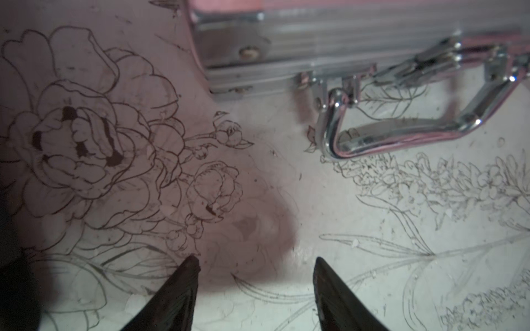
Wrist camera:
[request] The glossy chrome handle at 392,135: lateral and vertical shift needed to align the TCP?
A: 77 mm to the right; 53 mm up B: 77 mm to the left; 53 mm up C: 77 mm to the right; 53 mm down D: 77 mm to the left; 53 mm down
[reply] A
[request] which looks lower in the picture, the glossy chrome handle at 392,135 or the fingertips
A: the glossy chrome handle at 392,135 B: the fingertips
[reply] B
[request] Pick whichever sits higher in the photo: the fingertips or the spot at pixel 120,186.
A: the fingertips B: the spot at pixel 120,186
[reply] B
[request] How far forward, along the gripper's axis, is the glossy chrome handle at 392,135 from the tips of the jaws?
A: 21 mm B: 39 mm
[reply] B
